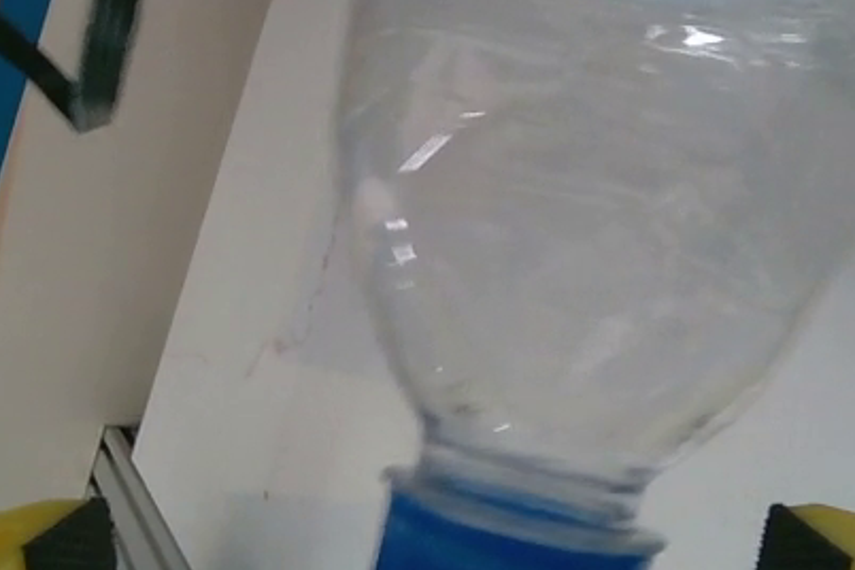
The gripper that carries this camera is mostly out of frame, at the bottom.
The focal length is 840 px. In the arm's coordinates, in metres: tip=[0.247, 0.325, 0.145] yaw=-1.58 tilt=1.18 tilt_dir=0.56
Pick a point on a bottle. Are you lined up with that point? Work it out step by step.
Bottle: at (643, 1)
Spot straight below the gripper: (441, 545)
Offset right in the image ≈ 0.036 m
Offset up in the image ≈ 0.052 m
Image right, in the arm's axes = (cos(yaw), sin(yaw)) = (cos(-1.58), sin(-1.58)) = (-0.009, -1.000)
Image up, in the arm's axes = (-sin(yaw), cos(yaw)) = (1.000, -0.009)
Move = offset right × image right + offset up × image up = 0.036 × (-0.009, -1.000) + 0.052 × (1.000, -0.009) = (0.052, -0.036) m
Target = tip + move = (0.247, 0.325) + (0.052, -0.036) = (0.299, 0.289) m
Length of the move = √(0.052² + (-0.036)²) = 0.063 m
Lined up (within 0.02 m)? 0.063 ≥ 0.02, so no
